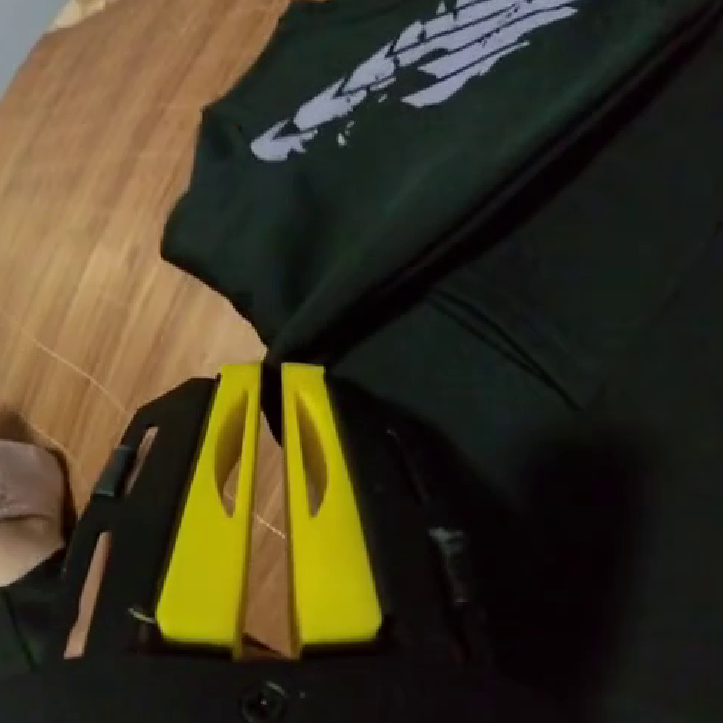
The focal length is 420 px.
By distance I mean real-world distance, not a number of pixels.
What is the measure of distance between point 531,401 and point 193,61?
44.4 centimetres

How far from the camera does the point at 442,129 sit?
227mm

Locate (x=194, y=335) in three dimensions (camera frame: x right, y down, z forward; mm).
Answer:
(-110, -18, 264)

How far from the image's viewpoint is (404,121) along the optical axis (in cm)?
23.7

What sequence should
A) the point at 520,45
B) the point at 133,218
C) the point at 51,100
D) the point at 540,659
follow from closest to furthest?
1. the point at 540,659
2. the point at 520,45
3. the point at 133,218
4. the point at 51,100

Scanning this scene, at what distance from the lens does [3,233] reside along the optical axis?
0.471 m

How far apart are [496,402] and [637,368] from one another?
67 mm

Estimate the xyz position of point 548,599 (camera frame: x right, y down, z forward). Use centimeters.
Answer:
(8.7, 10.0, 16.0)

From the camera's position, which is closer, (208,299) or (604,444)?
(604,444)

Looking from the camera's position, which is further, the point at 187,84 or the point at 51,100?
the point at 51,100

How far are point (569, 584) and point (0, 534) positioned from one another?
32.9cm

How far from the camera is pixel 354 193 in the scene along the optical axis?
0.238 m

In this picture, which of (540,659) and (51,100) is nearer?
(540,659)

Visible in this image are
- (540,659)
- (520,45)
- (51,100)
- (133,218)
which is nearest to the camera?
(540,659)

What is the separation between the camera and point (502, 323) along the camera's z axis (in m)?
0.194

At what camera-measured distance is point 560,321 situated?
7.31 inches

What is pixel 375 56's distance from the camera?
0.258m

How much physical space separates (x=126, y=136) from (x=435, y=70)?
33.1cm

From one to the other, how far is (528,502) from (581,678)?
88 mm

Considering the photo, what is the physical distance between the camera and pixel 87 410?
0.294 m

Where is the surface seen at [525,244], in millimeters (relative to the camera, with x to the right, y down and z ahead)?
(81, -56, 198)

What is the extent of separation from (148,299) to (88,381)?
92mm

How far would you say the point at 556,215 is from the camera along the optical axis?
0.196 metres
